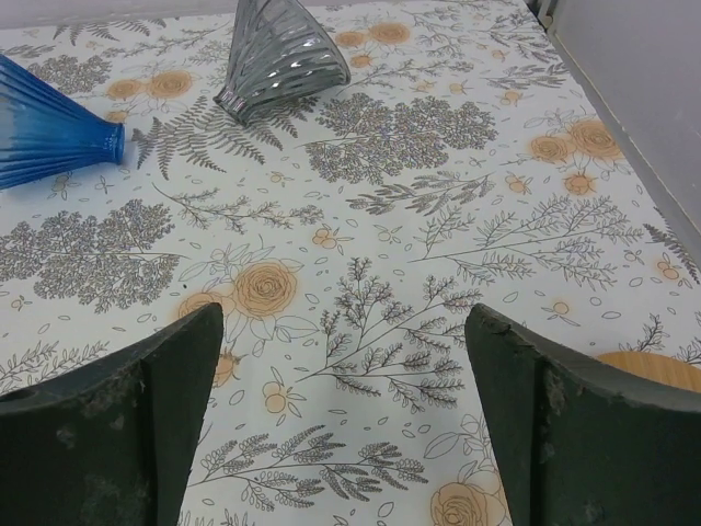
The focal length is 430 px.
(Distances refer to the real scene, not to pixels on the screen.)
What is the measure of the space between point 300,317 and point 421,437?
0.095 metres

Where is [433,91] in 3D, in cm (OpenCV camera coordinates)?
(7.3, -15.0, 37.0)

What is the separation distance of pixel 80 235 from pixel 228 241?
104 millimetres

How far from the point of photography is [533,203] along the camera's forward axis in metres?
0.300

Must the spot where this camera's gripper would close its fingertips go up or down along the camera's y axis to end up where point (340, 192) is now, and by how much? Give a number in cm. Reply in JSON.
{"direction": "up", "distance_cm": 6.9}

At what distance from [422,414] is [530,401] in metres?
0.133

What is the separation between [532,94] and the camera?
36.6 centimetres

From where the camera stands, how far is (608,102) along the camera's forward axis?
37.0 cm

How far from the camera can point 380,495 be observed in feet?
0.667

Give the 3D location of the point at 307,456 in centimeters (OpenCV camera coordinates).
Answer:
(-2.1, 9.6, 21.4)

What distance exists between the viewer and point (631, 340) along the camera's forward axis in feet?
0.797

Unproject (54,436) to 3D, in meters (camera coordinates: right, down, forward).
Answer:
(-0.045, 0.026, 0.065)

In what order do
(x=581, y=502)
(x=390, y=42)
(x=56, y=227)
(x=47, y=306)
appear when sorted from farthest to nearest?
(x=390, y=42)
(x=56, y=227)
(x=47, y=306)
(x=581, y=502)

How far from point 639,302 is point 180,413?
10.33 inches

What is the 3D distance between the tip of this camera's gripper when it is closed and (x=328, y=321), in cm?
10.6

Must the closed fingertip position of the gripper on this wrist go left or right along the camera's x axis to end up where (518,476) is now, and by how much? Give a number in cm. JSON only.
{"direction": "right", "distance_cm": 4.5}

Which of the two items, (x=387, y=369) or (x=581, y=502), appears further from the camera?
(x=387, y=369)

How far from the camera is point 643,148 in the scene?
332 millimetres

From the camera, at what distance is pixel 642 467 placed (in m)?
0.062

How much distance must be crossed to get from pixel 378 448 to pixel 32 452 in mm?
178

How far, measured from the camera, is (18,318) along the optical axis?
259mm

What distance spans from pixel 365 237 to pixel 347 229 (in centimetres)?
1.3

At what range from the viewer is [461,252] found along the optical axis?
0.913 ft

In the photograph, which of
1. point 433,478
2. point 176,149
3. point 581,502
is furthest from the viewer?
point 176,149

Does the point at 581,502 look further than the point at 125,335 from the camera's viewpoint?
No

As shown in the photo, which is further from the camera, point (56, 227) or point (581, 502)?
point (56, 227)

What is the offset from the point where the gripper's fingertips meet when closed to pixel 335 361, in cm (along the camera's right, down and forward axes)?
(-0.5, 3.6, 9.1)
